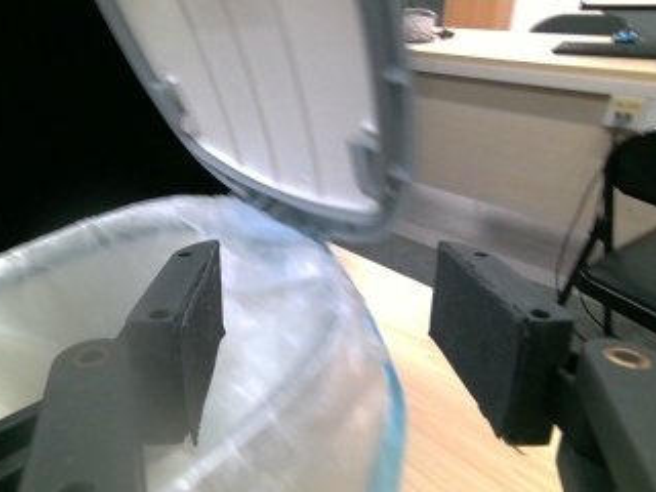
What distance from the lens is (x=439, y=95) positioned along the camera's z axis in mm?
1604

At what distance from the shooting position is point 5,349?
232 mm

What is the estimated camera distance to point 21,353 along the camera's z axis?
239 millimetres

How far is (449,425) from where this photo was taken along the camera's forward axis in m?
0.43

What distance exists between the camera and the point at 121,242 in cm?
27.5

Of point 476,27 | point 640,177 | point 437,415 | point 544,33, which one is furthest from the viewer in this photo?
point 476,27

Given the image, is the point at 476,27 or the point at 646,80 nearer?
the point at 646,80

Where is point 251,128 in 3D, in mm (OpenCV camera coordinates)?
(-42, -64, 238)

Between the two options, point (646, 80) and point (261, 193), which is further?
point (646, 80)

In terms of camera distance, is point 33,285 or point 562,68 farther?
point 562,68

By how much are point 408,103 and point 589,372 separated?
0.10 metres

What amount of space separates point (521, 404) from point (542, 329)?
14 mm

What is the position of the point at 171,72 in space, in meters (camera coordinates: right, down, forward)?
(-0.093, -0.102, 0.254)

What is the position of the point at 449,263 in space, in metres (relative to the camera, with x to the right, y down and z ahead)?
(0.026, 0.004, 0.098)

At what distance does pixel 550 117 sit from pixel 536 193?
0.26m

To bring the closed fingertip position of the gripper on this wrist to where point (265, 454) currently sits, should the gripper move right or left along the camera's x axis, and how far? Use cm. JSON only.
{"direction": "left", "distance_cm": 2.0}

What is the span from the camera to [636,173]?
0.88m

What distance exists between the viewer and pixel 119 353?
63mm

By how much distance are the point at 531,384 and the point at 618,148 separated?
0.98 metres

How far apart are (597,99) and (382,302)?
1.11 meters

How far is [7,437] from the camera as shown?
58mm

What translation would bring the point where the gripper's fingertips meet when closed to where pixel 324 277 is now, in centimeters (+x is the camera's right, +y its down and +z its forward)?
(-0.1, 0.9, 11.1)

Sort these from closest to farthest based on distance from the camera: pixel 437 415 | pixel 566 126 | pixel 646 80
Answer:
pixel 437 415 → pixel 646 80 → pixel 566 126

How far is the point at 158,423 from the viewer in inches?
2.83

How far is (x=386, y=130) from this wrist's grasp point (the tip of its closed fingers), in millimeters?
68

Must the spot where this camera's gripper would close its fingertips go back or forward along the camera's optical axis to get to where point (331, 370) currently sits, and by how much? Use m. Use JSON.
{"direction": "forward", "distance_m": 0.064}

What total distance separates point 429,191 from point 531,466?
1715mm
